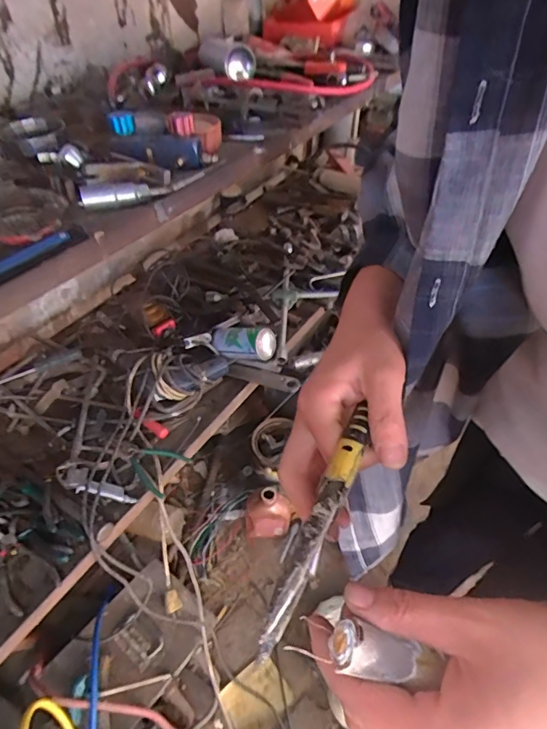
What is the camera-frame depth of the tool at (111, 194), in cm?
53.1
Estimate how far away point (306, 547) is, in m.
0.23
